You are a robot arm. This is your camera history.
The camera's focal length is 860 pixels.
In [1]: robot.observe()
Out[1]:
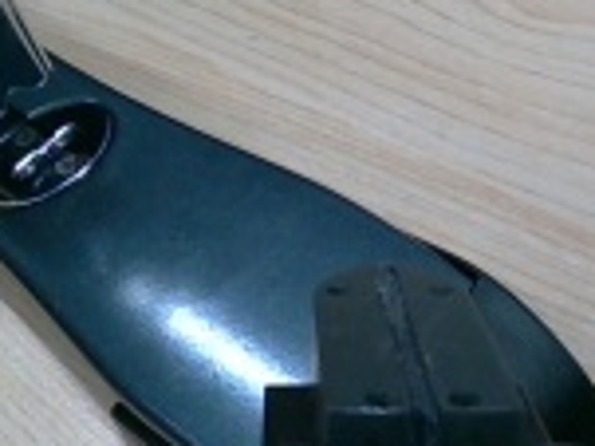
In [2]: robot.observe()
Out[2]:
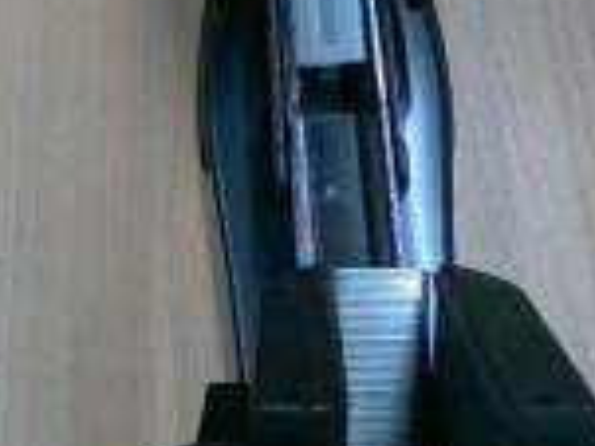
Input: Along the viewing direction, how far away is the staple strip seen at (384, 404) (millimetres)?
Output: 103
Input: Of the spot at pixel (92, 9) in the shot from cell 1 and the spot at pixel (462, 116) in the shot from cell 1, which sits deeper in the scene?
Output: spot at pixel (92, 9) in the shot from cell 1
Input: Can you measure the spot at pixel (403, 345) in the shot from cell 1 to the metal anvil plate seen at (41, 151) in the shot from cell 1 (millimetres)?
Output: 97
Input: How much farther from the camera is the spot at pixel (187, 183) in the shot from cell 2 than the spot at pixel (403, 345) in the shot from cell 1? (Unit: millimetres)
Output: 104
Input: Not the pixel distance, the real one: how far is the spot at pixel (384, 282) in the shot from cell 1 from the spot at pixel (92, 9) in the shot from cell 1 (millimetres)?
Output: 156
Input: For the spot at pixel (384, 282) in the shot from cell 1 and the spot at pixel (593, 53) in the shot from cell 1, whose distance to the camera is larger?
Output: spot at pixel (593, 53) in the shot from cell 1
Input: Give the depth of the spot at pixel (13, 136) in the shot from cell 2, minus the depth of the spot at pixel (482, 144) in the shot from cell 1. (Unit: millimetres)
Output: 30
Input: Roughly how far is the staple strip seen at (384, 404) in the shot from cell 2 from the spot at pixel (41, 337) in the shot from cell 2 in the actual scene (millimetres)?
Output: 97
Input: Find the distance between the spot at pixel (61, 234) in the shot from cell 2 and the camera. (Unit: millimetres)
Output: 185
